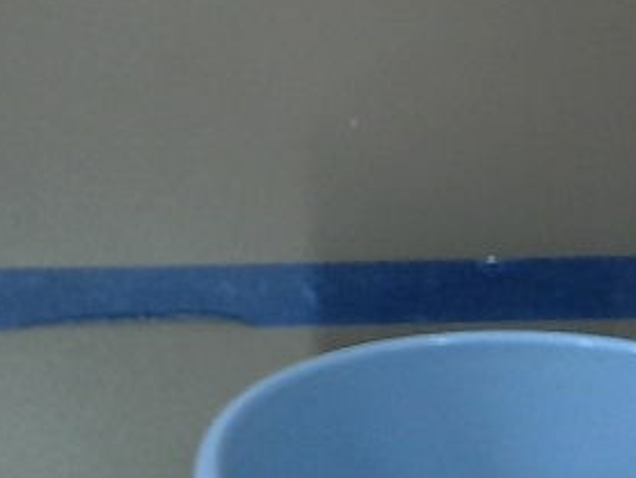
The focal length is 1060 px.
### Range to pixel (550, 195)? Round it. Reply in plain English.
The distance between the lens and pixel (550, 195) is 0.16m.

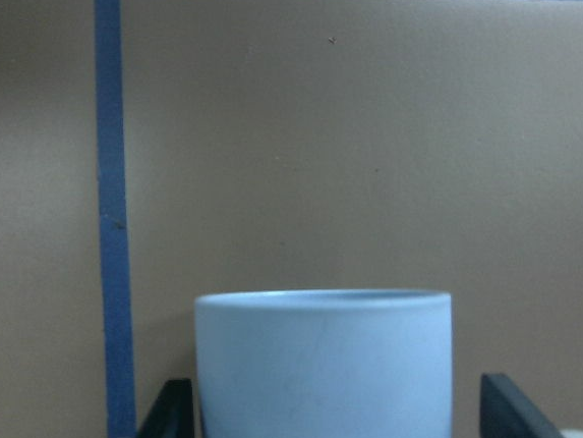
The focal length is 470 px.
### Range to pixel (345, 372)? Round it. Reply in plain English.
The distance between the lens and pixel (345, 372) is 0.12m.

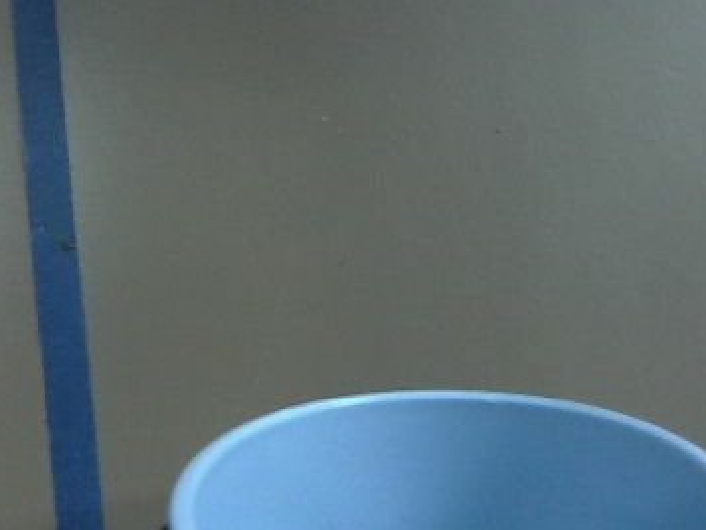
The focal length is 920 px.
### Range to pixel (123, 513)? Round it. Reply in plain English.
The distance between the lens and pixel (123, 513) is 0.21m.

